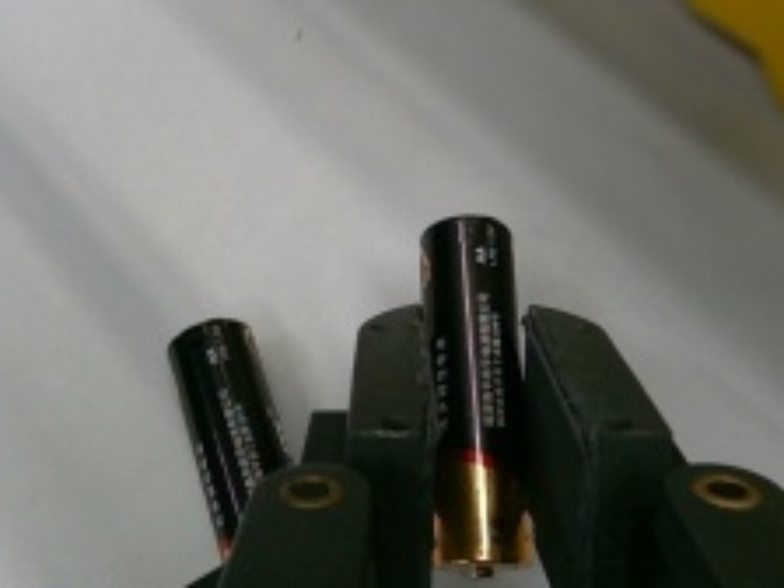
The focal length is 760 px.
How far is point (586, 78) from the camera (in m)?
0.16
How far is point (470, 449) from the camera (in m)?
0.10
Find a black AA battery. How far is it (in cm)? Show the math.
Pixel: (229, 411)
Edge pixels: (195, 443), (279, 421)
Size in pixels = √((279 − 195)² + (443 − 421)²) = 87 px
True size ≈ 1.3 cm
Distance from the camera = focal length × true size ÷ size in pixels = 760 × 1.3 ÷ 87 = 11.4 cm
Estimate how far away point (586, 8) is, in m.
0.17
